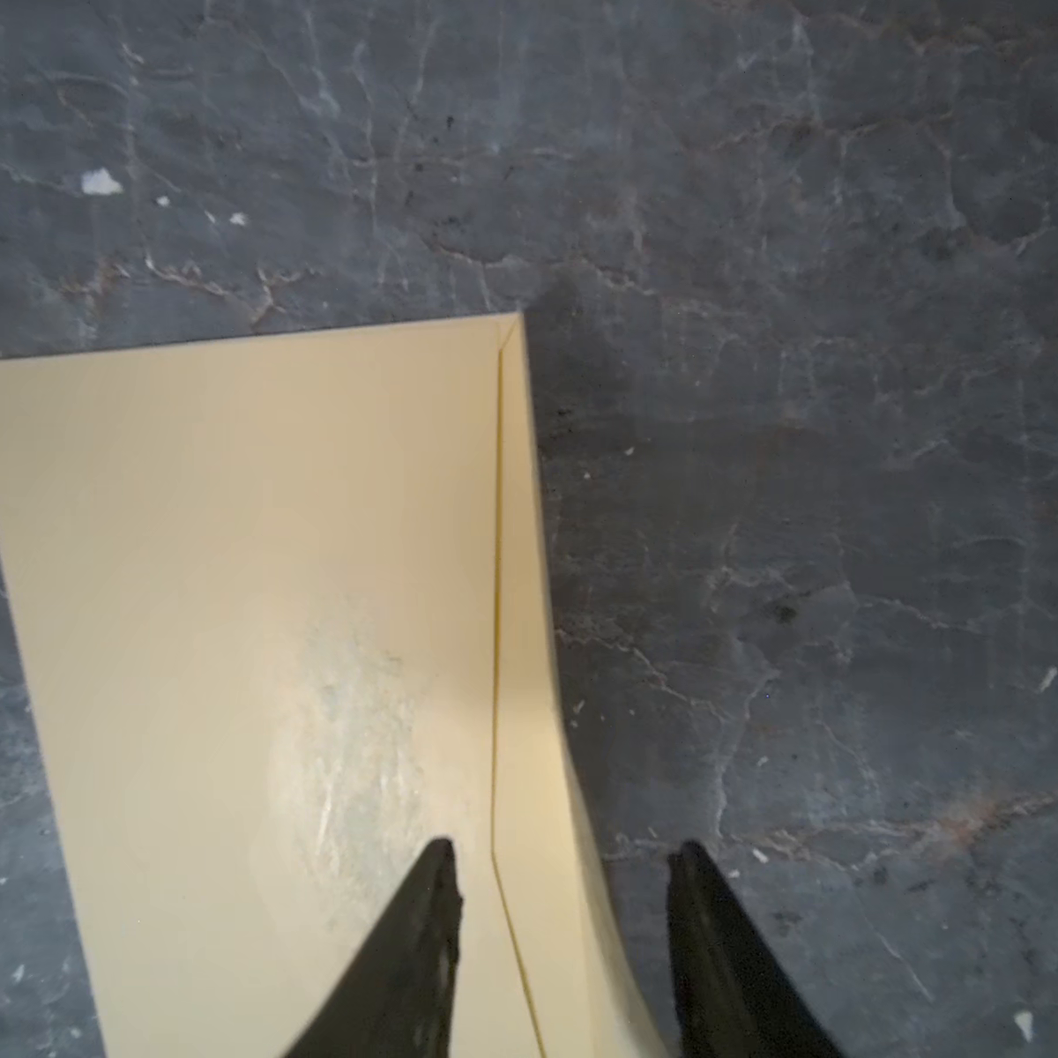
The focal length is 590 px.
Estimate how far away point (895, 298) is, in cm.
12.8
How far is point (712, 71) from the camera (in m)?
0.12
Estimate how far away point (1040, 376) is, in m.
0.13
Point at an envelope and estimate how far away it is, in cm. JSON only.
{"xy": [230, 550], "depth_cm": 12.4}
